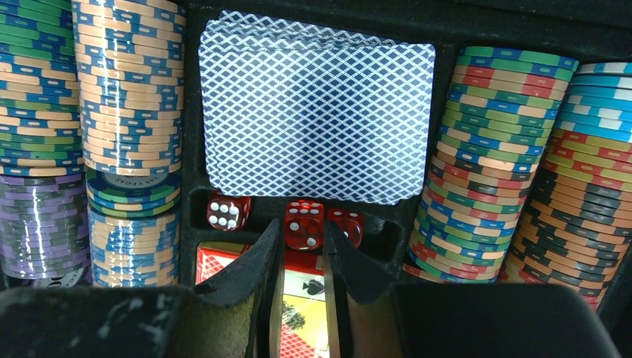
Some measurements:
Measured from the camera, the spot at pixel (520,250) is 14 cm away.
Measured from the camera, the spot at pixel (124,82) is 12 cm away.
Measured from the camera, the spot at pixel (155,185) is 14 cm away.
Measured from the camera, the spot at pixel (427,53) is 12 cm away.
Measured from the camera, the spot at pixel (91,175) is 14 cm away.
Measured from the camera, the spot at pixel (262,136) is 14 cm away.
